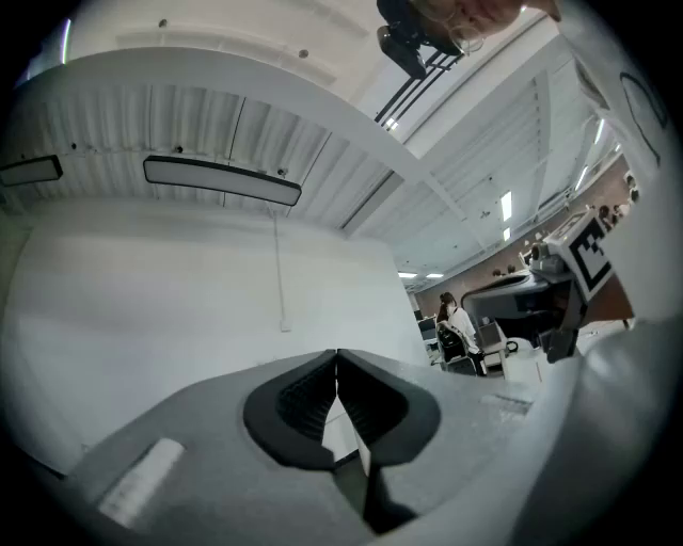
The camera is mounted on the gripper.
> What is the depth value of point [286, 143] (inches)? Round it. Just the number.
45
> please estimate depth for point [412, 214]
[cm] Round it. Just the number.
250
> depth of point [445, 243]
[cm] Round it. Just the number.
375
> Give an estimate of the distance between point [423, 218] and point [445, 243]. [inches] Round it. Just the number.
67
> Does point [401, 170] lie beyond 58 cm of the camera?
yes
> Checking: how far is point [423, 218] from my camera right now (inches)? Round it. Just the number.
103
